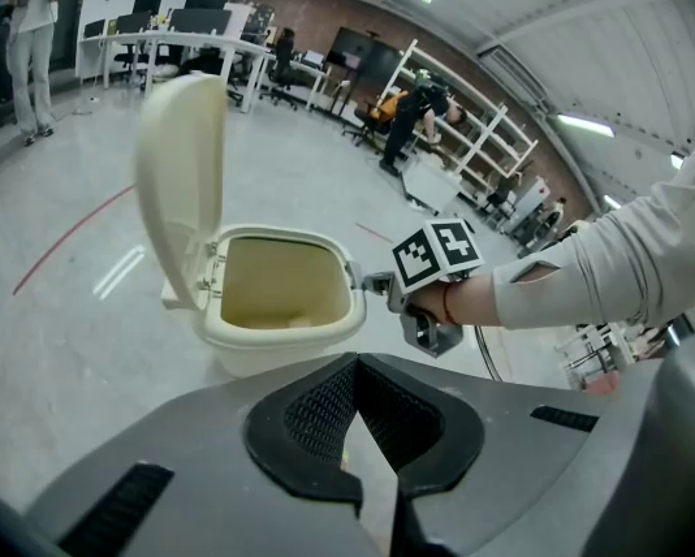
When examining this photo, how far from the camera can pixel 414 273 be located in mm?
219

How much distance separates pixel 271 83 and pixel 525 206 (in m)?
6.08

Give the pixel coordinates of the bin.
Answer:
(272, 349)

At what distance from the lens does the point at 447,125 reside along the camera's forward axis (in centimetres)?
261.4

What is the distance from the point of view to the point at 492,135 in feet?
8.12

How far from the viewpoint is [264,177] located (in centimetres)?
107.1

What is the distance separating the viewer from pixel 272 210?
93.7 cm

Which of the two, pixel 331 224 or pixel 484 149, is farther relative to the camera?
pixel 484 149

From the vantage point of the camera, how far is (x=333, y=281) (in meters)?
0.40

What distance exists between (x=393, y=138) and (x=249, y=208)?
198.4cm

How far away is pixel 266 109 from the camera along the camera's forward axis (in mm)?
1952

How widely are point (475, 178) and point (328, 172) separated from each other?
3.69m

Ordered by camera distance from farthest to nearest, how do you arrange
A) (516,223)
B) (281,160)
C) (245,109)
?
(516,223) → (245,109) → (281,160)

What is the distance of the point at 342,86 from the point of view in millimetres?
2560

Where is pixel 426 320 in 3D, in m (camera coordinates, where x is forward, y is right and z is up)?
(0.252, 0.105, -0.058)

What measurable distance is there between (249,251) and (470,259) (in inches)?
13.72

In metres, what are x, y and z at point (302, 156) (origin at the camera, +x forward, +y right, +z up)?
(1.472, -0.390, 1.032)

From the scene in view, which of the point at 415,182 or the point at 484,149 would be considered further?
the point at 484,149
